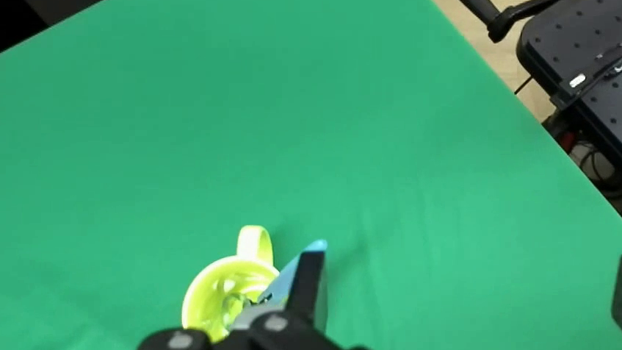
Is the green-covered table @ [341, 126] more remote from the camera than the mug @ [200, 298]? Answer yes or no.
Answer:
Yes.
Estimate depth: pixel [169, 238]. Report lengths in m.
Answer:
0.559 m.
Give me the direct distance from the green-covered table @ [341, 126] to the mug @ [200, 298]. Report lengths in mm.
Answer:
238 mm.
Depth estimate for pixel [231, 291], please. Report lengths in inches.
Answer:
19.2 in.
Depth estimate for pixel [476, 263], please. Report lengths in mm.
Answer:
505 mm.
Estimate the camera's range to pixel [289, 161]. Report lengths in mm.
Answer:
575 mm.
